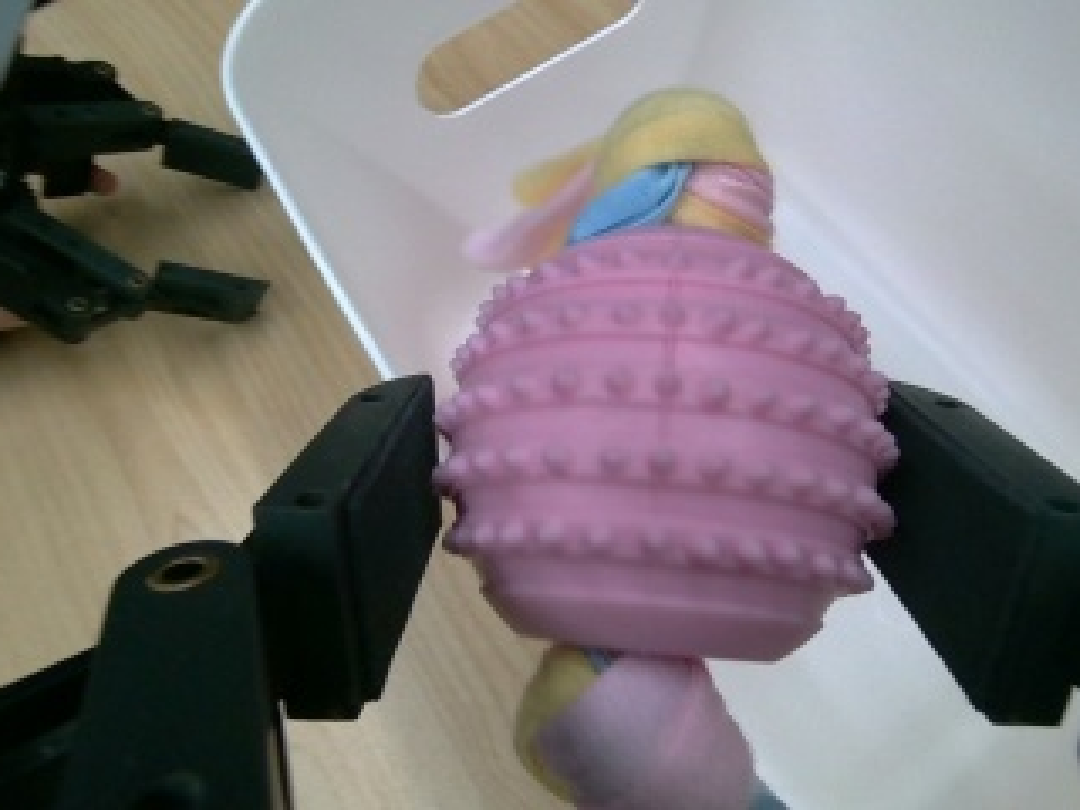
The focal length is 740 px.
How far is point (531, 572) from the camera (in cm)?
7.8
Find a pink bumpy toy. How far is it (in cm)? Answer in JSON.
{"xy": [673, 457], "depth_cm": 7.4}
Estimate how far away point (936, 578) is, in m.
0.09
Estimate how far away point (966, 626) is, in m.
0.08
